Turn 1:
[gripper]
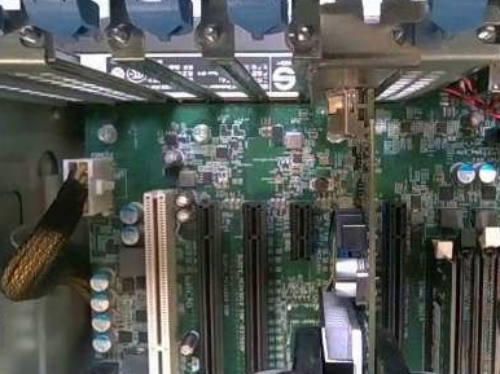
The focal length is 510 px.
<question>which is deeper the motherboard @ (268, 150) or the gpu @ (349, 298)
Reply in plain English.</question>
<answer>the motherboard</answer>
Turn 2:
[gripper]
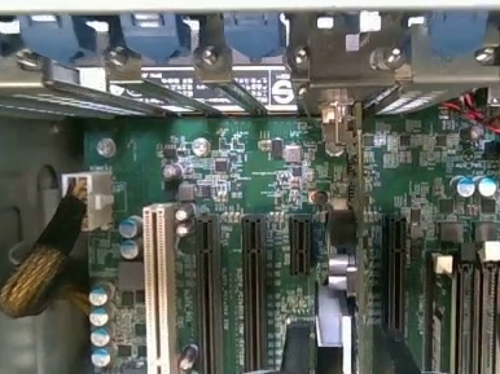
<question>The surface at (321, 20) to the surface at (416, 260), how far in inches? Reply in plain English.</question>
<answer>Looks like 5.6 inches.</answer>
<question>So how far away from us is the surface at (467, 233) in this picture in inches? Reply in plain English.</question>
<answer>Maybe 8.5 inches.</answer>
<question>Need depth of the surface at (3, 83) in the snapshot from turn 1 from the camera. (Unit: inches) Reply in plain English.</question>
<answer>Roughly 6.1 inches.</answer>
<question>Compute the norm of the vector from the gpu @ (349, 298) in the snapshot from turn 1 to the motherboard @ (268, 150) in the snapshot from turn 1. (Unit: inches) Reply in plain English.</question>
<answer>Close to 3.6 inches.</answer>
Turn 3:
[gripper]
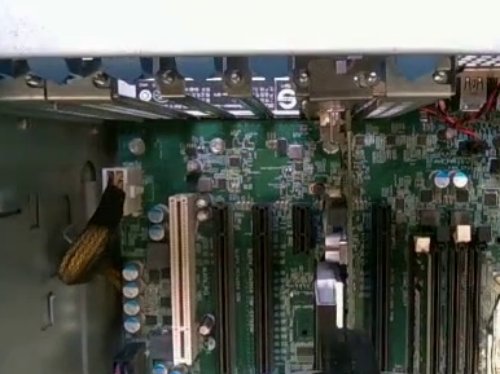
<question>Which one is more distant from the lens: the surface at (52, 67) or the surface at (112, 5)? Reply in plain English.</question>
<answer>The surface at (52, 67) is further away.</answer>
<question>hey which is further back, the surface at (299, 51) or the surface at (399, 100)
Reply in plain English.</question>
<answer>the surface at (399, 100)</answer>
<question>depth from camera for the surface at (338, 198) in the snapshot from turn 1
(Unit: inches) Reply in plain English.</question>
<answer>The depth is 8.6 inches.</answer>
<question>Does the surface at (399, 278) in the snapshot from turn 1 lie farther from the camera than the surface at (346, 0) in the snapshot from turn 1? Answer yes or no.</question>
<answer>yes</answer>
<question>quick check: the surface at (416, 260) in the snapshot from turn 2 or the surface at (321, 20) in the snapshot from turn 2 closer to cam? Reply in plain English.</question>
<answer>The surface at (321, 20) in the snapshot from turn 2 is in front.</answer>
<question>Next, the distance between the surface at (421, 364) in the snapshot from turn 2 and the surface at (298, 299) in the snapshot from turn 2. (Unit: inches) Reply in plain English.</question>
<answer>Straight line: 2.5 inches.</answer>
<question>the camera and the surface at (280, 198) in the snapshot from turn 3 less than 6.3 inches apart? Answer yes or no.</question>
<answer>no</answer>
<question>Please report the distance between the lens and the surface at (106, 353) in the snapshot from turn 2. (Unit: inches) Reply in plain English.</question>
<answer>That's 9.0 inches.</answer>
